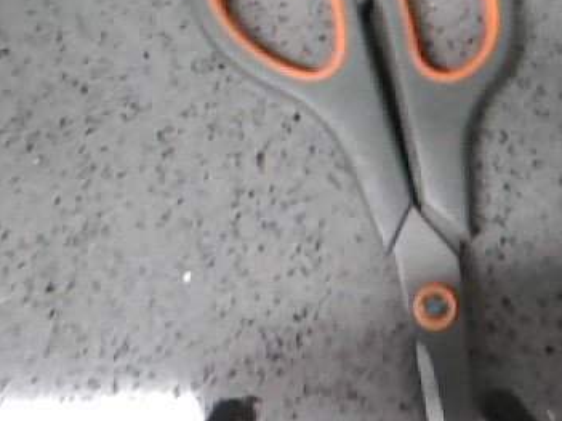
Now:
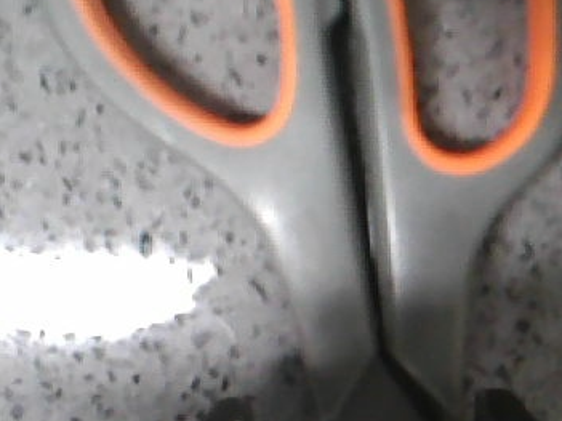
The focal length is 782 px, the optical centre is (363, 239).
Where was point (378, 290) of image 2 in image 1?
[408, 160]
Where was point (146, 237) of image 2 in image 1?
[260, 156]
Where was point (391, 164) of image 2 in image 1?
[406, 81]
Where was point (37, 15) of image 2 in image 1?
[188, 28]
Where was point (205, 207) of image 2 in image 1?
[296, 132]
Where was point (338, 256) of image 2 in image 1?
[381, 142]
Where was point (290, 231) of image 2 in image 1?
[349, 129]
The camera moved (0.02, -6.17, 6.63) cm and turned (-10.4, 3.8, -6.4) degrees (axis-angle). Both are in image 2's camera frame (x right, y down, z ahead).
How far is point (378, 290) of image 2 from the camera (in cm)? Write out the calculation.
Same point in image 1: (408, 160)
Lens distortion: small
Without the rotation = (408, 160) rotated by (10.4, -3.8, 6.4) degrees = (374, 16)
Parallax in y = 16 − 290 = -274 px
Pixels from centre = 16 − 239 = -223 px
Depth = (focal length × move down − pixels from centre × move ahead) ÷ parallax = (782 × (-6.17) − (-223) × 6.63) ÷ (-274) = (-4824.94 − (-1478.49)) ÷ (-274) = -3346.45 ÷ (-274) = 12.2 cm
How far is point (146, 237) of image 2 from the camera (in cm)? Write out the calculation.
Same point in image 1: (260, 156)
Lens distortion: small
Without the rotation = (260, 156) rotated by (10.4, -3.8, 6.4) degrees = (220, -8)
Parallax in y = -8 − 237 = -245 px
Pixels from centre = -8 − 239 = -247 px
Depth = (focal length × move down − pixels from centre × move ahead) ÷ parallax = (782 × (-6.17) − (-247) × 6.63) ÷ (-245) = (-4824.94 − (-1637.61)) ÷ (-245) = -3187.33 ÷ (-245) = 13.0 cm
